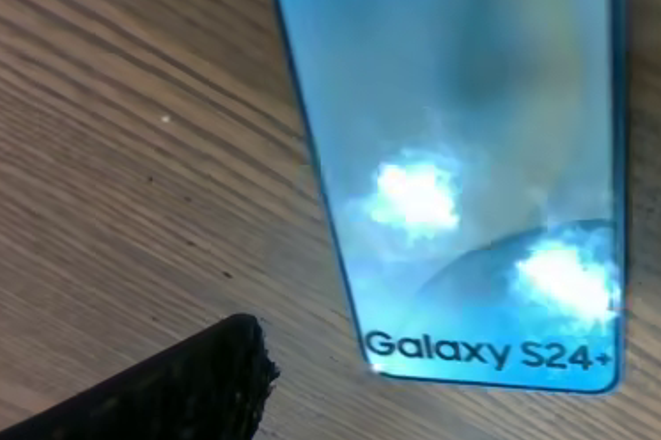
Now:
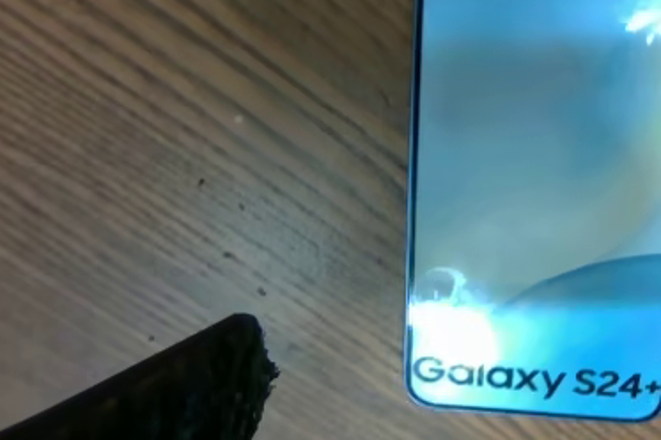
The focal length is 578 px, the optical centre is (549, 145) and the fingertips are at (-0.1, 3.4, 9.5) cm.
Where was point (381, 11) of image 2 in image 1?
out of view
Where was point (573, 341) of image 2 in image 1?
[512, 313]
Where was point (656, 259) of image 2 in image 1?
[583, 225]
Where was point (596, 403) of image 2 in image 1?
[549, 375]
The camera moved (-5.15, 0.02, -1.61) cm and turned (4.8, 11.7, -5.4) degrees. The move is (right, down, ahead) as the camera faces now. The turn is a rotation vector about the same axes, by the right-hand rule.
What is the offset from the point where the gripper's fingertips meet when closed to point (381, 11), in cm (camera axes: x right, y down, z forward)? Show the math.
Same point in image 1: out of view, so can't triangulate
Depth by eye ≈ 13.5 cm
Right of the camera = (x - centre x) × depth / focal length = (381 - 549) × 13.5 / 578 = -3.9 cm
Down from the camera = (y - centre y) × depth / focal length = (11 - 145) × 13.5 / 578 = -3.1 cm
From the fingertips = (right, down, depth) - fingertips = (-3.9, -3.1, 13.5) - (-0.1, 3.4, 9.5) = (-3.8, -6.5, 4.0) cm
Between the fingers? no
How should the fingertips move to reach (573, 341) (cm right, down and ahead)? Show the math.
Same point in image 1: (512, 313)
Lens distortion: small
Corrected for the turn = (512, 313) rotated by (-4.8, -11.7, 5.4) degrees = (368, 364)
Disparity in x = 368 - 573 = -205 px
Pixels from centre = 368 - 549 = -181 px
Depth = (focal length × move right - pixels from centre × move ahead) / disparity = (578 × (-5.15) - (-181) × (-1.61)) / (-205) = (-2976.7 - 291.41) / (-205) = -3268.11 / (-205) = 15.9 cm
Right of the camera = (x - centre x) × depth / focal length = (573 - 549) × 15.9 / 578 = 0.7 cm
Down from the camera = (y - centre y) × depth / focal length = (341 - 145) × 15.9 / 578 = 5.4 cm
From the fingertips = (right, down, depth) - fingertips = (0.7, 5.4, 15.9) - (-0.1, 3.4, 9.5) = (0.8, 2.0, 6.4) cm
Between the fingers? no
